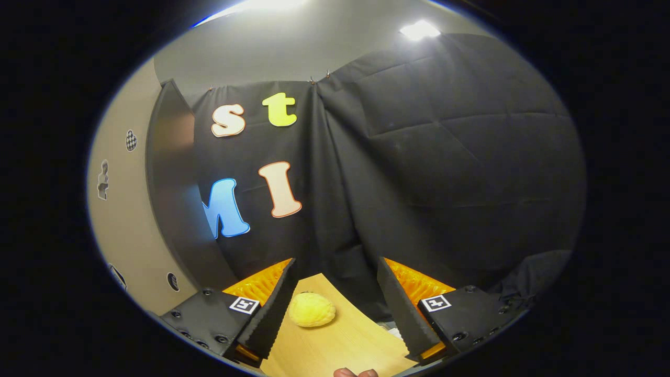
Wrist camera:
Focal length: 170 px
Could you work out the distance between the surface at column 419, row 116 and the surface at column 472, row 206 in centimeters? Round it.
43
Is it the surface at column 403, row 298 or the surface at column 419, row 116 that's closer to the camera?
surface at column 403, row 298
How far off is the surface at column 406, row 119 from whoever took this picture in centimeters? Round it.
56
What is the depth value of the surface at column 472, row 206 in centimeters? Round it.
45
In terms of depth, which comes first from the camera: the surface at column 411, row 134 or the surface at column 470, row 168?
surface at column 470, row 168
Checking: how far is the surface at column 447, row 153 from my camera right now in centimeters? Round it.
48
